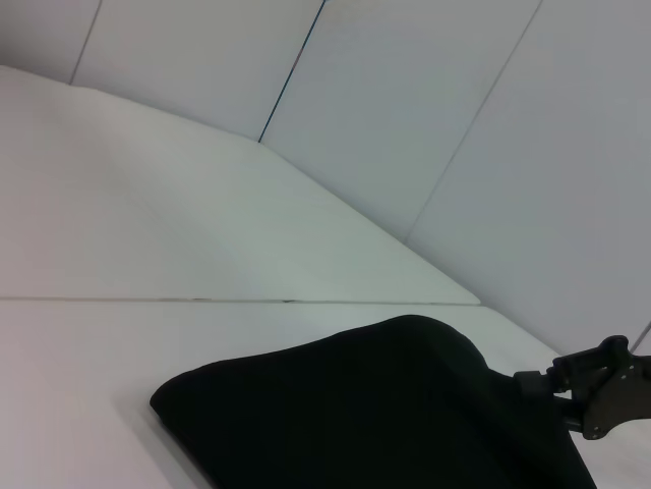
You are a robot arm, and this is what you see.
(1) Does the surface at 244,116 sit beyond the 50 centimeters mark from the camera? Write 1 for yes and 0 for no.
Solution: 1
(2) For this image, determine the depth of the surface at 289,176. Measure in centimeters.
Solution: approx. 106.6 centimeters
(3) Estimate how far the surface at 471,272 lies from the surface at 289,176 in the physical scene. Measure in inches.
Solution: approx. 13.6 inches
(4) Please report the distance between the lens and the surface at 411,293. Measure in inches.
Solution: approx. 31.1 inches
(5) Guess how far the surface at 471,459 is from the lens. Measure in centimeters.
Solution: approx. 43.9 centimeters
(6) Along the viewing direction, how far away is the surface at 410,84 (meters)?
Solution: approx. 1.030 meters
